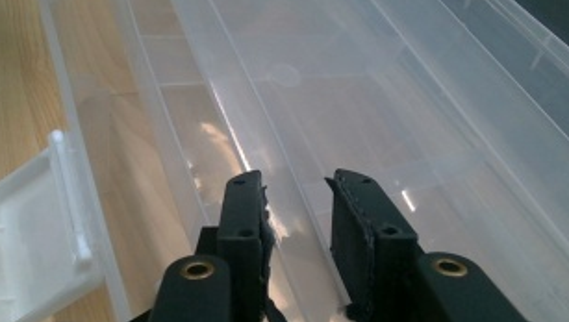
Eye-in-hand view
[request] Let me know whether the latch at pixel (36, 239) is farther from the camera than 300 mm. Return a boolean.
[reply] False
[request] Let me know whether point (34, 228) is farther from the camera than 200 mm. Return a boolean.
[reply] False
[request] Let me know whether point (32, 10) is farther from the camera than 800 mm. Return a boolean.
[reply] False
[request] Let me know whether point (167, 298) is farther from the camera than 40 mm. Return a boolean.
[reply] True
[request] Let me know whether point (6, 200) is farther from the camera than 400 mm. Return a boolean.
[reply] False
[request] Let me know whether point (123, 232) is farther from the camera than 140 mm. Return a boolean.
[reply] True
